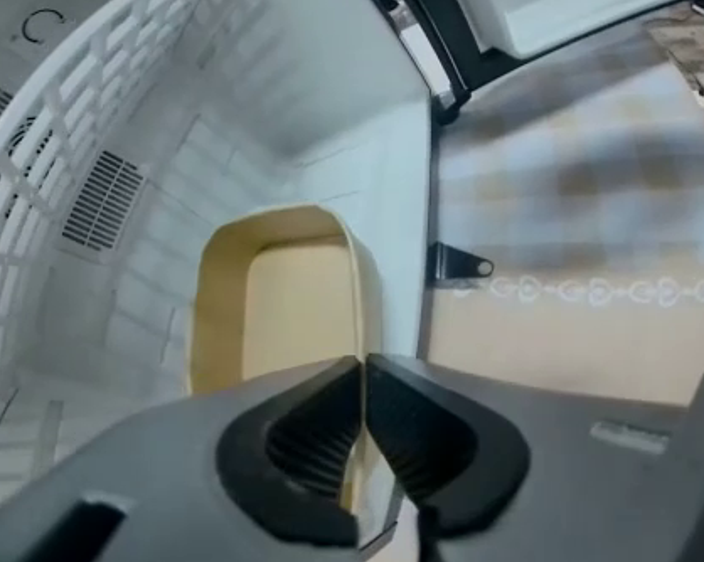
- What's the spatial distance between pixel (479,100) and pixel (416,132), in inches? Tell me briefly.
- The direct distance between pixel (479,100) and pixel (416,132) works out to 4.3 in.
- Can you tell how far pixel (430,276) is from the camera, in inches? Tell me briefly.
- In camera coordinates, pixel (430,276) has a depth of 8.0 in.
- Work out whether pixel (479,100) or pixel (300,128) is the more distant one. Tell me briefly.
- Ranking pixel (479,100) and pixel (300,128) by depth, the farther comes out as pixel (300,128).
- If I drew a straight line from pixel (330,197) to pixel (430,276), how long would it be, in inches? Tell me briefly.
- The real-world distance between pixel (330,197) and pixel (430,276) is approximately 4.9 in.
- quick check: pixel (223,103) or pixel (551,278) closer to cam? Tell me briefly.
- Of pixel (223,103) and pixel (551,278), the camera is closer to pixel (551,278).
